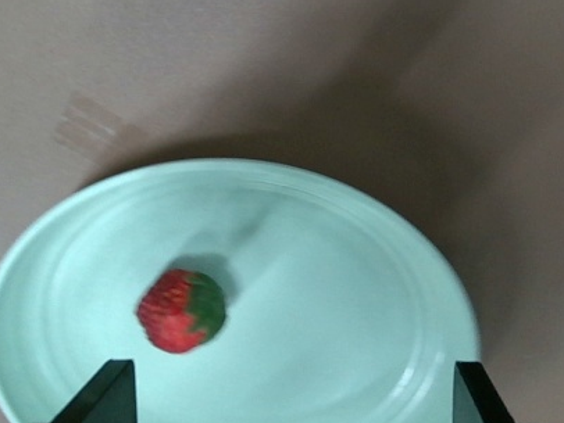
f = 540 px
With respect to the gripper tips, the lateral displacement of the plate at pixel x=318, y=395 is 0.005 m to the right.
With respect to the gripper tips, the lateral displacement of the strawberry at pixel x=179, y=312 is 0.045 m to the left.
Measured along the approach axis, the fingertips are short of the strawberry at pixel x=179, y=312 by 0.034 m.
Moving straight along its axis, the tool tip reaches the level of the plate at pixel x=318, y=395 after 0.080 m.
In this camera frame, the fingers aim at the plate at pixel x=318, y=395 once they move down.
